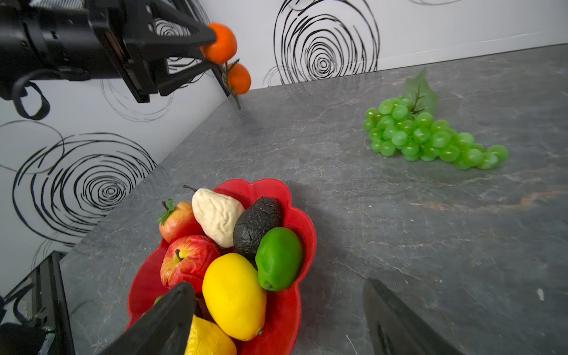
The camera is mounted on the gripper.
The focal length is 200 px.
(1) How far am I from the red apple located at (x=190, y=254), measured at the fingertips? No need to be exact.
Solution: 189 mm
(2) Operator here: in the gripper camera, should I jog up or down to aim at the red scalloped fruit bowl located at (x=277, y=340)?
Solution: down
(3) How far should the hand move laterally to line up with the lemon located at (x=233, y=292)? No need to be exact.
Solution: 41 mm left
(4) Tell me how far into the scene the red scalloped fruit bowl sits, measured from the camera. No need to be exact.
Solution: 181 mm
(5) Check the distance from my fingertips to the dark avocado. No need to be exact.
Solution: 155 mm
(6) I need the approach-axis distance from the fingertips to the lemon located at (x=233, y=292). No need to be exact.
Solution: 64 mm
